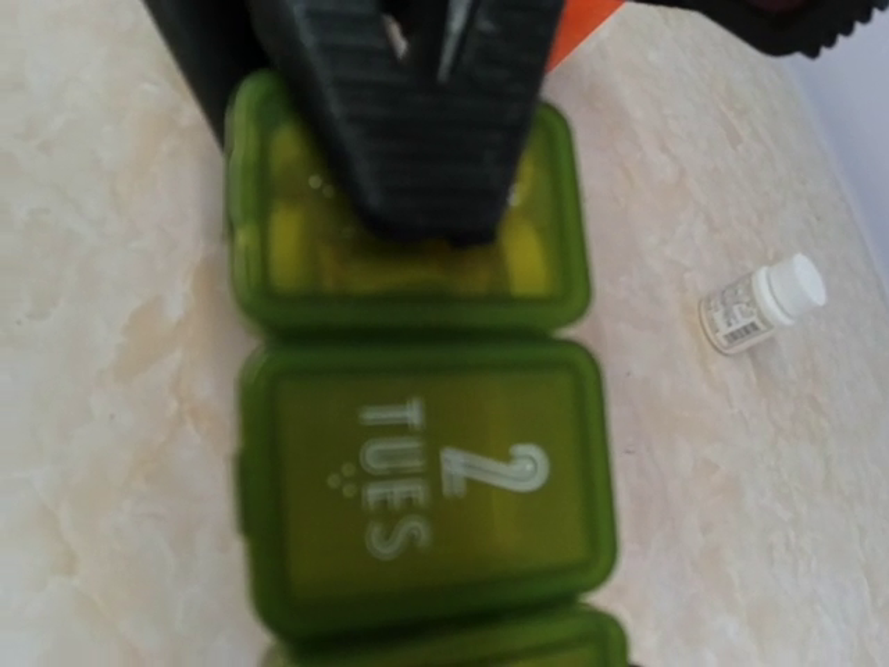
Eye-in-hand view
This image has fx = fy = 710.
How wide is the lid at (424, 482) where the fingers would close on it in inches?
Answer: 1.1 inches.
